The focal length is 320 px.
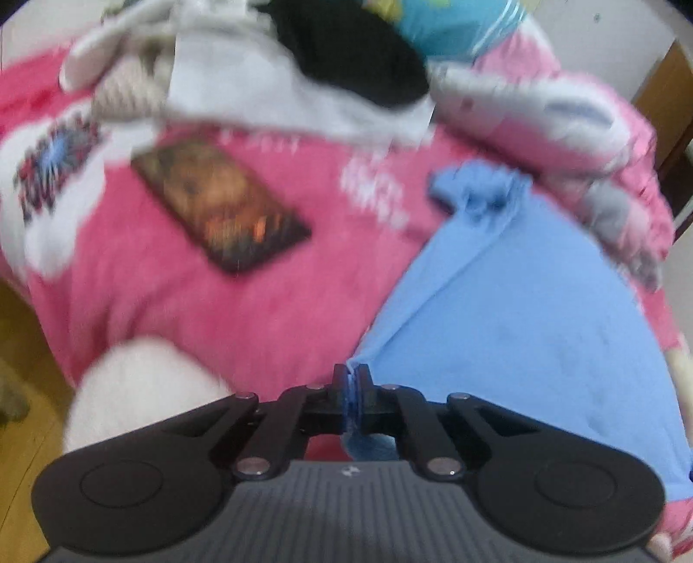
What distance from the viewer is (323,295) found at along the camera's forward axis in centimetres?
19.5

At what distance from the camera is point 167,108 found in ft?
0.74

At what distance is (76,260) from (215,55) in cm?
23.8

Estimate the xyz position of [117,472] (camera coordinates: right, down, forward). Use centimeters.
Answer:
(-4.9, 3.8, 4.8)

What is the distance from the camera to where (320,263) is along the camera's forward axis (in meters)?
0.21

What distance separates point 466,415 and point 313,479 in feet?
0.15

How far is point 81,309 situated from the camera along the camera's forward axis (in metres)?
0.15

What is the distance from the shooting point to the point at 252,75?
25.6 cm

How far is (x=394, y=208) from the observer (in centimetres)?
28.5

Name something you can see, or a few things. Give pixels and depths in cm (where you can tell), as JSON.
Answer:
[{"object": "light blue T-shirt", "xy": [533, 329]}, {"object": "pink floral blanket", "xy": [208, 312], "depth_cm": 16.6}, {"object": "black phone", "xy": [221, 208], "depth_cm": 20.1}]

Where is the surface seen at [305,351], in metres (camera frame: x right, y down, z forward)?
(-0.023, 0.030, 0.172)

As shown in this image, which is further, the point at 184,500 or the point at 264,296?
the point at 264,296

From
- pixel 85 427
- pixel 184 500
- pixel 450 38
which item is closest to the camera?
pixel 184 500

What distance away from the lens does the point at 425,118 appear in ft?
1.41

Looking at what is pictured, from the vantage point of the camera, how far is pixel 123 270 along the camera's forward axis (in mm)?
159

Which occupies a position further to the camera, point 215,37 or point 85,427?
point 215,37

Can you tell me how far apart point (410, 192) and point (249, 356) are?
0.24 metres

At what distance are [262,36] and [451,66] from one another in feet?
1.34
